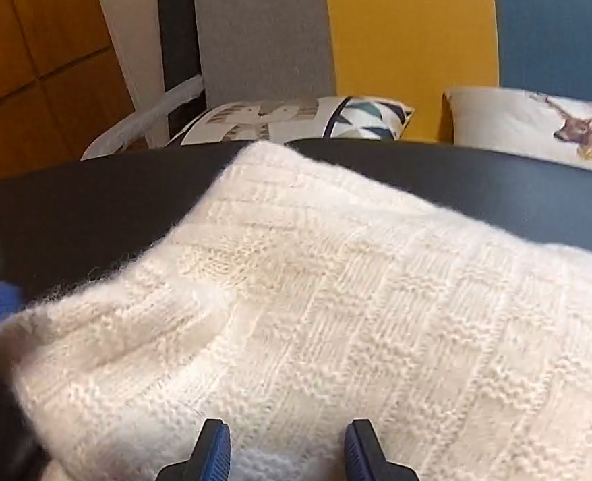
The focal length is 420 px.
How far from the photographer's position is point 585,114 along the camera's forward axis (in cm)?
60.4

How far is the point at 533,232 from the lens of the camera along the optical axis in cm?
29.4

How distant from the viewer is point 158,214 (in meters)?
0.41

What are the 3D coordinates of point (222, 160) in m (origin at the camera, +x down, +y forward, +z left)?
(-0.098, 0.491, 0.088)

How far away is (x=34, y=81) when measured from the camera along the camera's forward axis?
1.04 m

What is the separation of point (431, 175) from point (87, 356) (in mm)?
340

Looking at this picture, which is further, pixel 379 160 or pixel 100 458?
pixel 379 160

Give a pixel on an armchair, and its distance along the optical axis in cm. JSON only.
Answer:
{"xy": [416, 4], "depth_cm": 77.5}

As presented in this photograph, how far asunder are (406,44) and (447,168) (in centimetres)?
57.8

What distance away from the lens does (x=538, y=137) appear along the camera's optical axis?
2.008 ft

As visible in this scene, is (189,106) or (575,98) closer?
(575,98)

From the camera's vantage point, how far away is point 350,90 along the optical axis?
0.93 m

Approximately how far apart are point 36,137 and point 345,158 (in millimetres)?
1097

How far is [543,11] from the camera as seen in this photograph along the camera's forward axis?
663mm

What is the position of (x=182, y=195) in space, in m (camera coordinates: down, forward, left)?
(-0.051, 0.436, 0.121)

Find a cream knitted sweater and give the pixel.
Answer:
(362,321)

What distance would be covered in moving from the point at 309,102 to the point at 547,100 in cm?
48.6

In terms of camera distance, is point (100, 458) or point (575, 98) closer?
point (100, 458)

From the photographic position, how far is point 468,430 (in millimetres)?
112
